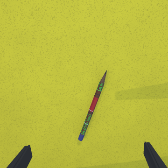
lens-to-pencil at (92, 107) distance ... 22.9 centimetres
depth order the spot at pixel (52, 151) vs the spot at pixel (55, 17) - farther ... the spot at pixel (52, 151)
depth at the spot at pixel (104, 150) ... 26.2 centimetres
